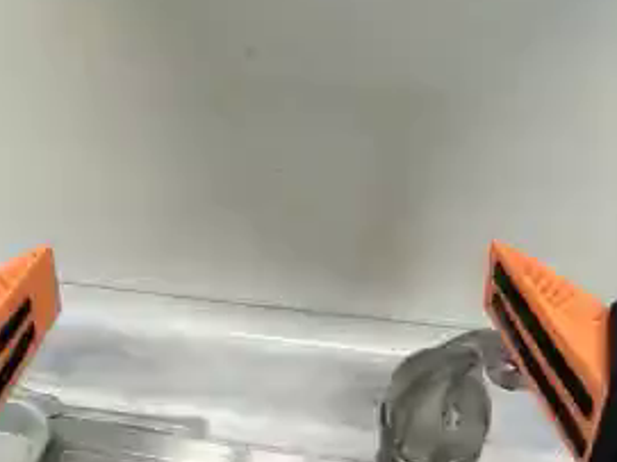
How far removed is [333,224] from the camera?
1.132ft

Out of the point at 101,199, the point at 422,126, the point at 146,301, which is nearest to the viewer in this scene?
the point at 422,126

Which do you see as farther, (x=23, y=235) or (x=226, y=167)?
(x=23, y=235)

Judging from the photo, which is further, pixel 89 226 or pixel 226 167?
pixel 89 226

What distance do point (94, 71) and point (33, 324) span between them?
160 mm

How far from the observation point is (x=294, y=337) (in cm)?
39.9

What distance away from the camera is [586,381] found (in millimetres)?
136

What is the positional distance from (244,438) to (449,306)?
18.6 cm

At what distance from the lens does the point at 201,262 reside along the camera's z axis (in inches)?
15.05

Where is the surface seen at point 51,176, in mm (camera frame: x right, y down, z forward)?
(-164, -34, 336)

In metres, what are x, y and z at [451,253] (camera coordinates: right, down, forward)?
(0.088, 0.012, 0.355)

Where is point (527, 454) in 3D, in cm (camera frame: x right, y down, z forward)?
(15.6, 15.7, 44.1)

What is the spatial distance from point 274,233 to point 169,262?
8.4 cm

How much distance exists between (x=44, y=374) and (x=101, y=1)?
1.038 ft

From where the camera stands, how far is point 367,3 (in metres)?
0.242

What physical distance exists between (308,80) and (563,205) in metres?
0.162

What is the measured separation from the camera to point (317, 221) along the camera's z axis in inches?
13.57

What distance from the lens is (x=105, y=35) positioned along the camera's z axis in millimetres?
263

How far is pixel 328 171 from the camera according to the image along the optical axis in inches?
12.41

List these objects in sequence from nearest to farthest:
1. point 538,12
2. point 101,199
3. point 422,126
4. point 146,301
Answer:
point 538,12 < point 422,126 < point 101,199 < point 146,301

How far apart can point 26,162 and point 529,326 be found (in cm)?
29.8

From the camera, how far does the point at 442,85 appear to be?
0.887 feet
